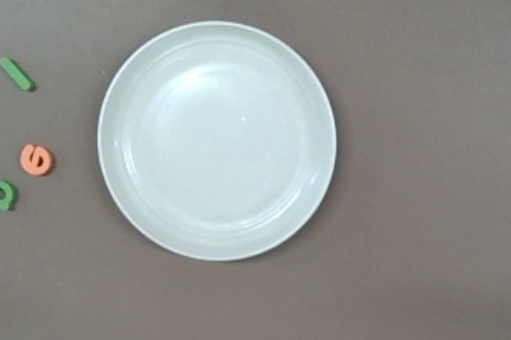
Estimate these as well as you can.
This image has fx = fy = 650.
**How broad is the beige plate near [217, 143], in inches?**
Maybe 7.8in.

